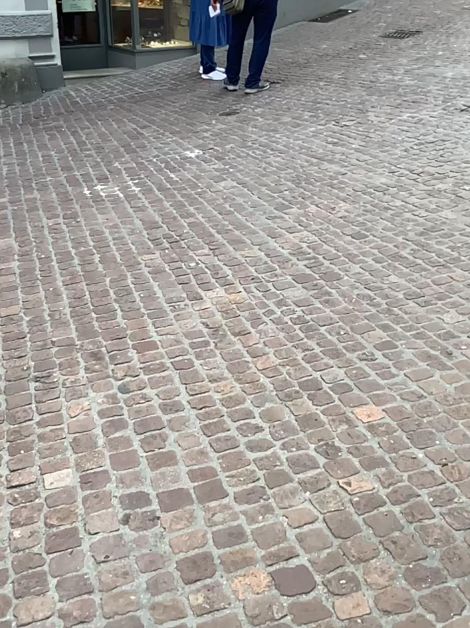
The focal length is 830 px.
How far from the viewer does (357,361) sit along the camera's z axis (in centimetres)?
314

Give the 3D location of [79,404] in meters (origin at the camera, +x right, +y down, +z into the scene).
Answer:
(-0.56, 0.33, 3.01)

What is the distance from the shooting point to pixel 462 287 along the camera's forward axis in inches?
146

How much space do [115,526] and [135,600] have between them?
0.32m

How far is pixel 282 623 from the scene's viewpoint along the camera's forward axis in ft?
6.40

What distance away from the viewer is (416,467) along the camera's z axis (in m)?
2.49

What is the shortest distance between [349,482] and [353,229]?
7.49 feet

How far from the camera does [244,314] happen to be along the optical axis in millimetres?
3610

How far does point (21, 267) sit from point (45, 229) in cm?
63

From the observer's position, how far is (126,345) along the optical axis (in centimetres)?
342

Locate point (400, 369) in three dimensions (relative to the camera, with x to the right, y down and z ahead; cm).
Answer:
(62, 21, 306)

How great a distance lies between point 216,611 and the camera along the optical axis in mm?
2008

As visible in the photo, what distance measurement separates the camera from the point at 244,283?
393 centimetres

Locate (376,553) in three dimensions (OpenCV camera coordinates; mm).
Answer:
(372, 627, 2146)

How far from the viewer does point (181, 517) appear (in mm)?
2361
